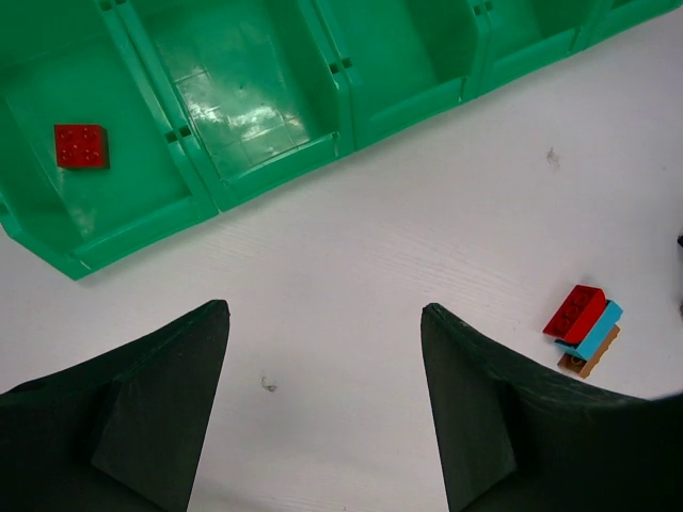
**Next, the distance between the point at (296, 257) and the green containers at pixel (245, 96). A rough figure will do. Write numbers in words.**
Fourteen centimetres

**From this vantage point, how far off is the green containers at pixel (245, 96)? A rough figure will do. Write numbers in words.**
Thirty-five centimetres

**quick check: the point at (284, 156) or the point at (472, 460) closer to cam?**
The point at (472, 460)

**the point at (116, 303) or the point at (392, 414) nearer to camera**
The point at (116, 303)

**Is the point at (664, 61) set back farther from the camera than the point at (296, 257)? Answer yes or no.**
Yes

